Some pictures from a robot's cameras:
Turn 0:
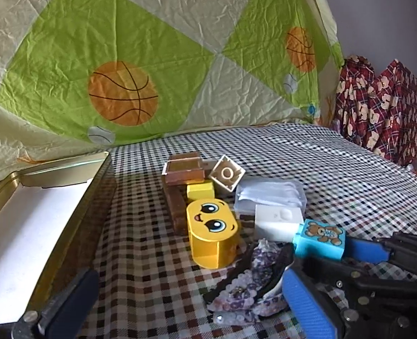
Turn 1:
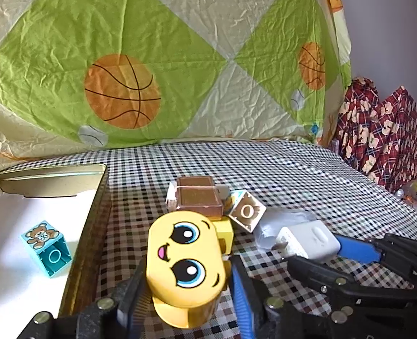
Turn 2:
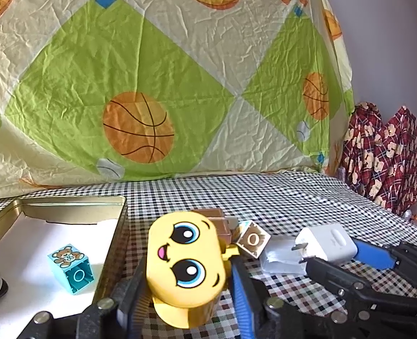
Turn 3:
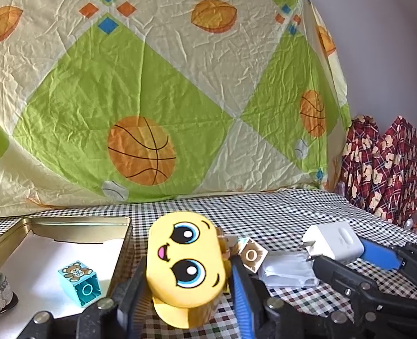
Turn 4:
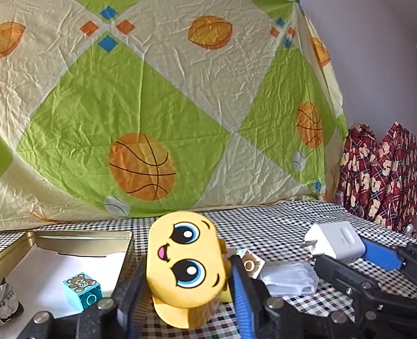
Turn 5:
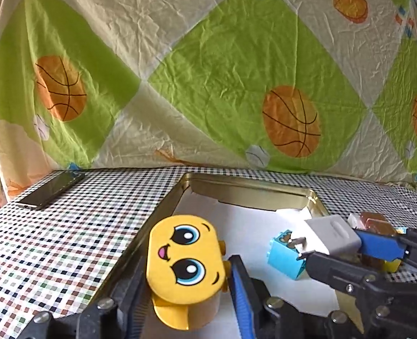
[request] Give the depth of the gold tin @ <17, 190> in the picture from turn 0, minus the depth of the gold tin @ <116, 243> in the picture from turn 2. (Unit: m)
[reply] 0.080 metres.
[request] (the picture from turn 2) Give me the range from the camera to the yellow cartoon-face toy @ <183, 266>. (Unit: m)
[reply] Approximately 0.096 metres.
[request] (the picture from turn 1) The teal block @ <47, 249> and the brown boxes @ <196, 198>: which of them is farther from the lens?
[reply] The brown boxes.
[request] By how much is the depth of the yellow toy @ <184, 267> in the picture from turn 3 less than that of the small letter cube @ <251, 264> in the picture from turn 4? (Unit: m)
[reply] 0.150 metres.
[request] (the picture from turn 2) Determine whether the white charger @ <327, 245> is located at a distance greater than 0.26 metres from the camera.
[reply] No.
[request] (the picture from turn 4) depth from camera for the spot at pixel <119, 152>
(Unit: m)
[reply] Approximately 0.457 metres.
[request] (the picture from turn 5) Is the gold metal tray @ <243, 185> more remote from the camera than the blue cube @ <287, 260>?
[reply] Yes.
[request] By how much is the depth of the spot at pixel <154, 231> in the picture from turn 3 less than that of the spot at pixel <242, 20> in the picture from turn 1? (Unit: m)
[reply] 0.324 metres.
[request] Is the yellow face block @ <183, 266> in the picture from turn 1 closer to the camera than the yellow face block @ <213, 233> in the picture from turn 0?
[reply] Yes.
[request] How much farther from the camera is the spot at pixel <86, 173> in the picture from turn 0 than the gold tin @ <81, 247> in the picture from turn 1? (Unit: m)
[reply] 0.177 metres.
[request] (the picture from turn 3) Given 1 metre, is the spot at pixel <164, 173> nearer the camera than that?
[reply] Yes.
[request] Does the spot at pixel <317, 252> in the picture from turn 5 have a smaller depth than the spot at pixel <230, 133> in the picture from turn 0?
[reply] Yes.
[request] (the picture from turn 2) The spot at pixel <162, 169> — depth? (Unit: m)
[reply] Approximately 0.501 metres.
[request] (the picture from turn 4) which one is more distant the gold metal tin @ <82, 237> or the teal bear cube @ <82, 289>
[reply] The gold metal tin.
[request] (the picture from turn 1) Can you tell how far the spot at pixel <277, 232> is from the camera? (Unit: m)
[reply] Approximately 0.207 metres.
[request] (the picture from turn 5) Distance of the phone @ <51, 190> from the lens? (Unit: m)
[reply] Approximately 0.340 metres.
